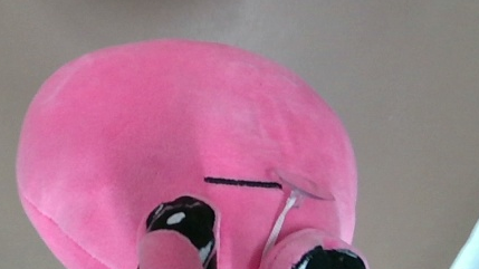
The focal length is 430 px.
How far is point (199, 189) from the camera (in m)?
0.187
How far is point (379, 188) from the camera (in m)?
0.624
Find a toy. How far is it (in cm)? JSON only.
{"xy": [168, 152], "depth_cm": 20.3}
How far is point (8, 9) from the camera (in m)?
0.440
